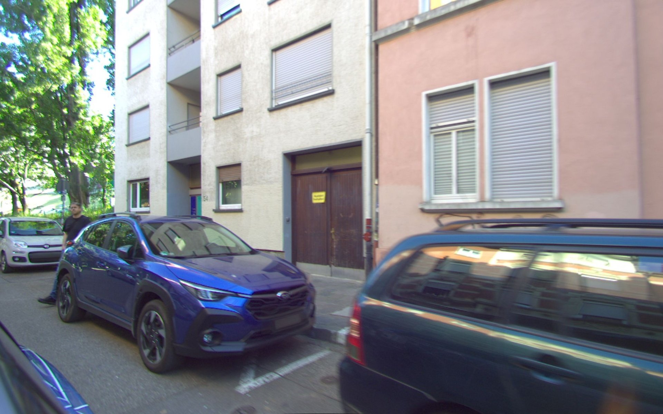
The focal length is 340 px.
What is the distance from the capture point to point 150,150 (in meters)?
13.1

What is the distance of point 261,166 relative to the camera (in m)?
9.11

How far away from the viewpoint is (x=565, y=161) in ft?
15.8

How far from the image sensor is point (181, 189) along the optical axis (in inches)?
502

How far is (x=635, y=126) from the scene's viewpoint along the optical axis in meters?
4.38

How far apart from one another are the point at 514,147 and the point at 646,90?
5.26ft

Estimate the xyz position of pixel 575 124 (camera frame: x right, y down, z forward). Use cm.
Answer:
(344, -109, 475)

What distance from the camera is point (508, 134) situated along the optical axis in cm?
539

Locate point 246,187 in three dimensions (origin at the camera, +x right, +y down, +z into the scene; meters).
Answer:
(-2.19, -0.50, 9.48)

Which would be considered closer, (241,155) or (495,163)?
(495,163)

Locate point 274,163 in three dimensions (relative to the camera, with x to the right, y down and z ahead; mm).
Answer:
(-1324, -1063, 8775)

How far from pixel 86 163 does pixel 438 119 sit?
72.1 ft

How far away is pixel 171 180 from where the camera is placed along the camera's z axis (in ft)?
40.9

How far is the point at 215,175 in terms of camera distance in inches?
411

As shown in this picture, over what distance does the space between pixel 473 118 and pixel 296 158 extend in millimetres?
4414

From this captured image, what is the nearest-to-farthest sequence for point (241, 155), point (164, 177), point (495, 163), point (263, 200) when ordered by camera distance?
1. point (495, 163)
2. point (263, 200)
3. point (241, 155)
4. point (164, 177)

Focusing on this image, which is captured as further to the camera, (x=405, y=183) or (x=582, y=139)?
(x=405, y=183)

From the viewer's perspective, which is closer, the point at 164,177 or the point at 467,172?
the point at 467,172

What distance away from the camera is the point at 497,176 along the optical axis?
5481 mm

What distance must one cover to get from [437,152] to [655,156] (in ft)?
9.38

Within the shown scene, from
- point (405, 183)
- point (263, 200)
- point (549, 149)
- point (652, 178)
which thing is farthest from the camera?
point (263, 200)

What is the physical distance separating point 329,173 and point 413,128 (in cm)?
251

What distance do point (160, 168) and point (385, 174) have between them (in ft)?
31.0
